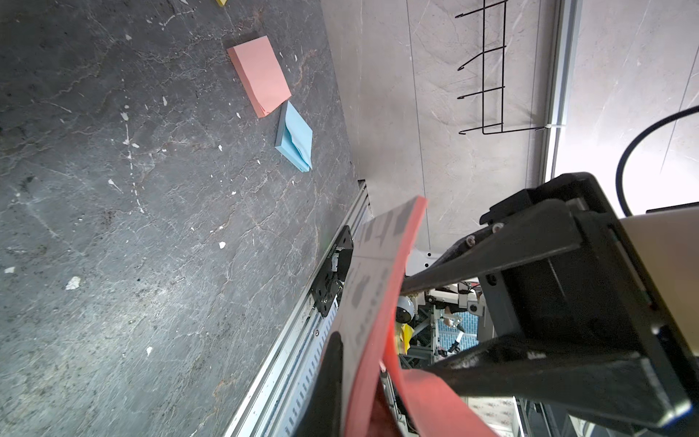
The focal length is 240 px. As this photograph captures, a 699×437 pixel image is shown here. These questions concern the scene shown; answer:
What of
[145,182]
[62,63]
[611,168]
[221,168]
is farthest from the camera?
[611,168]

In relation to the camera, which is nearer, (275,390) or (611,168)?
(275,390)

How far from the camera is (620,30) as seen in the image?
45.4 centimetres

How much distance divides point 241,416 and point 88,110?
0.296 meters

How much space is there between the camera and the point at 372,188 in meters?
0.763

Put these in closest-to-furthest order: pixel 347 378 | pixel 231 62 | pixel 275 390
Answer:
pixel 347 378 < pixel 231 62 < pixel 275 390

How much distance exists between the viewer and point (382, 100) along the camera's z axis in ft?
2.107

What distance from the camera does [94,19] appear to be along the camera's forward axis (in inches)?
6.61

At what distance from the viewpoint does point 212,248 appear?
24.4 cm

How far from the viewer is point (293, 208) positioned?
38.2cm

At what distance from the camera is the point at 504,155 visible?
61.0 centimetres

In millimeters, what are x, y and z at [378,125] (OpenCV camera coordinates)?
(83, -214, 672)

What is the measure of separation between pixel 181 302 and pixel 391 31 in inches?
25.01

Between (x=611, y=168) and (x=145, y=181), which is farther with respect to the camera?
(x=611, y=168)

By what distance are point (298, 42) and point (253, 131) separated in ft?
0.725

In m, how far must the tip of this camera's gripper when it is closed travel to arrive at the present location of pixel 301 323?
0.319

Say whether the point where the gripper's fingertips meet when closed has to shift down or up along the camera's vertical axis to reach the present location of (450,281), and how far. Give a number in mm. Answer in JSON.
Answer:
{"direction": "up", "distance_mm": 21}

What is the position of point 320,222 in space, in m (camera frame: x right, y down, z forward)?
(-0.054, 0.024, 0.464)

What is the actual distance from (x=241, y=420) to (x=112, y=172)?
0.261m

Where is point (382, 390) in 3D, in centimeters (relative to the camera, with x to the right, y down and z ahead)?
(1.0, 4.8, 6.8)

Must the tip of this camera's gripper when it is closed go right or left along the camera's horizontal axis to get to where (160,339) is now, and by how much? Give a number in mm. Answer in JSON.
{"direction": "left", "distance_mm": 150}

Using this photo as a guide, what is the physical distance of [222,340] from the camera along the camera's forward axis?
247 mm

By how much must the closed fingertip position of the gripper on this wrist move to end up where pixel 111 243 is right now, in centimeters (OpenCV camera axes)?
(-16.4, -2.8, 7.4)

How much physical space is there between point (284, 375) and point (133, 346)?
210mm

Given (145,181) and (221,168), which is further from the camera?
(221,168)

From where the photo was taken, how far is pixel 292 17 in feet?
1.375

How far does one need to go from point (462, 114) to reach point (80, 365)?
0.700 meters
